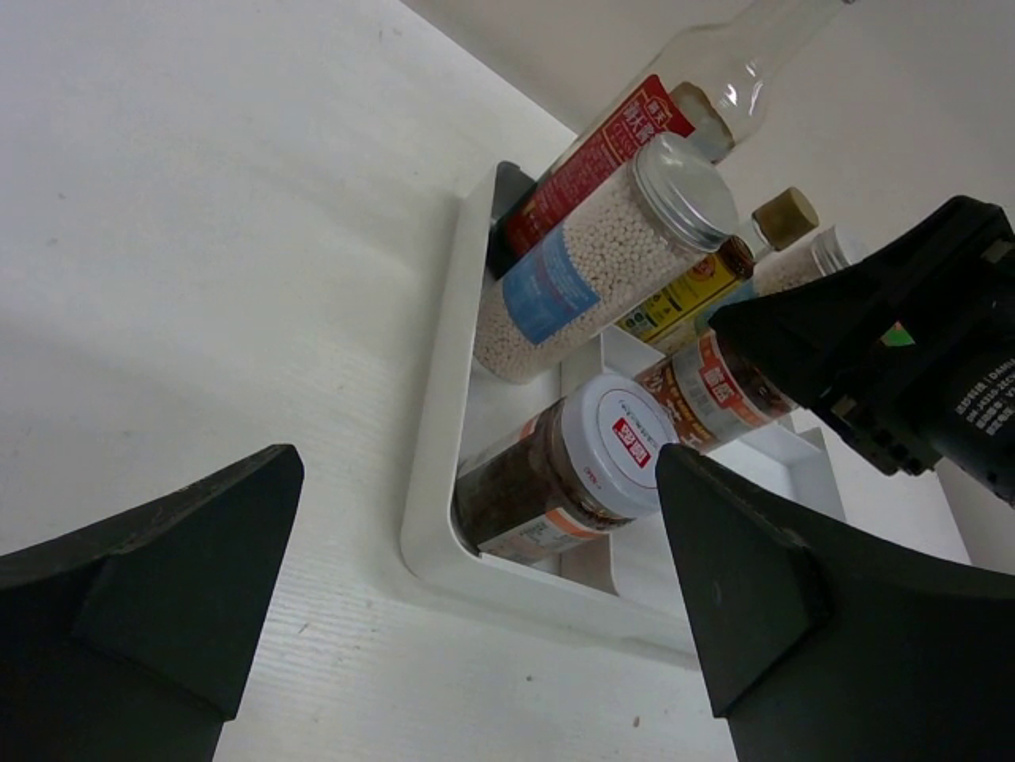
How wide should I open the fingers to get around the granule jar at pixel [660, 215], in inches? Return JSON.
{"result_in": 2.2}

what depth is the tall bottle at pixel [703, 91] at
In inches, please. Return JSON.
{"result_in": 11.5}

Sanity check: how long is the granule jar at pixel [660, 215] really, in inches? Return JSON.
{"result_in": 6.1}

